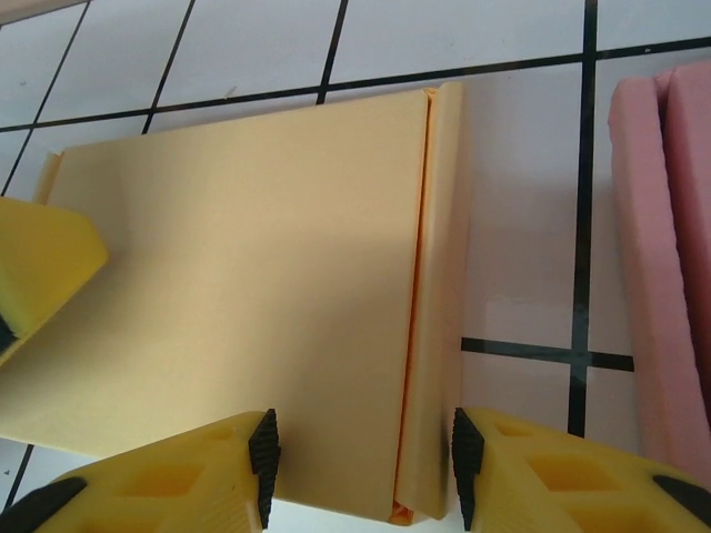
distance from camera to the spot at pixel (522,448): 0.071 metres
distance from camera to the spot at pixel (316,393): 0.103 metres
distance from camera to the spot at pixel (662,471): 0.063 metres
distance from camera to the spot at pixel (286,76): 0.196 metres
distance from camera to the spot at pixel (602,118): 0.136 metres
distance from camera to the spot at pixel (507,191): 0.140 metres
